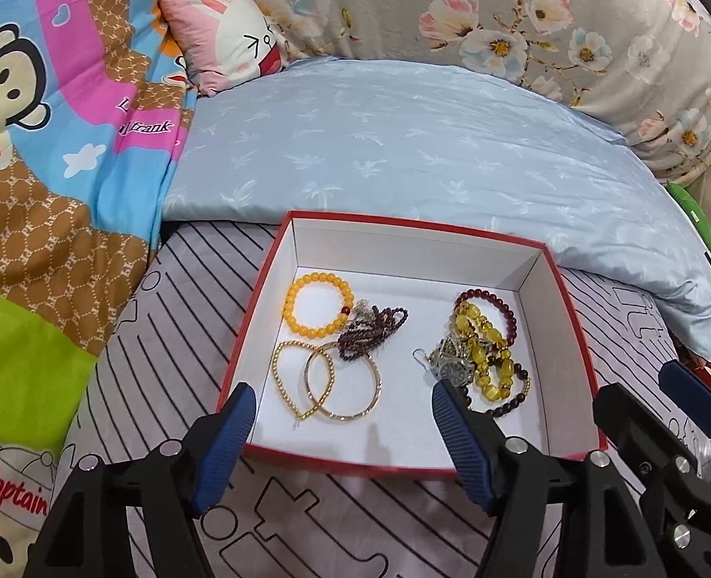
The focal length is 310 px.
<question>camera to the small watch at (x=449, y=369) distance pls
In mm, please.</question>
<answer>approx. 212 mm</answer>
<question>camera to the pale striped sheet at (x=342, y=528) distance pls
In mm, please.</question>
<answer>approx. 151 mm</answer>
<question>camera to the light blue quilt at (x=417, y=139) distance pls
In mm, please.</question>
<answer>approx. 418 mm</answer>
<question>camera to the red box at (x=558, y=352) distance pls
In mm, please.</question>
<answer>approx. 202 mm</answer>
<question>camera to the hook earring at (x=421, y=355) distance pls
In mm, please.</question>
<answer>approx. 235 mm</answer>
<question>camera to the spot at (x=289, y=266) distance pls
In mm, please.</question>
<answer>approx. 261 mm</answer>
